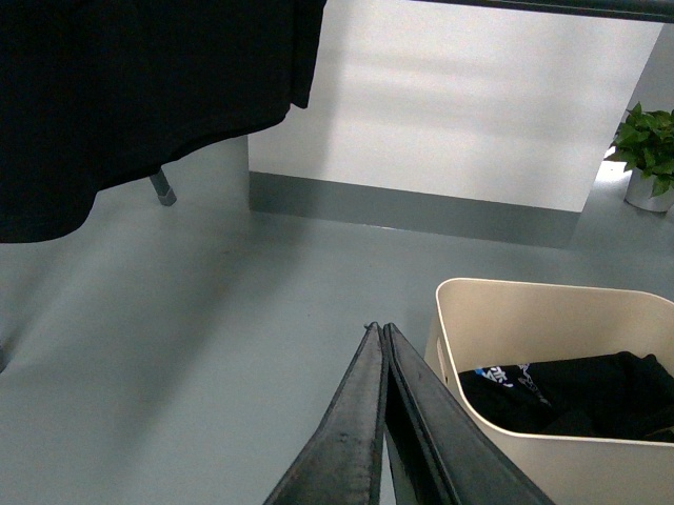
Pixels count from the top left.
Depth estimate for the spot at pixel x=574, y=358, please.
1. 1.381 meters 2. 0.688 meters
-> 2
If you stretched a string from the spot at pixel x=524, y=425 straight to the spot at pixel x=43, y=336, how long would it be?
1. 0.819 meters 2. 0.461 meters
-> 1
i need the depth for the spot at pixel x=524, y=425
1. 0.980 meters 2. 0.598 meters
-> 2
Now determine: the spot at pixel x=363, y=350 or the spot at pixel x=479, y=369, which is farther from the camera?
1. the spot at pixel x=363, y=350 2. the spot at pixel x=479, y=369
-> 2
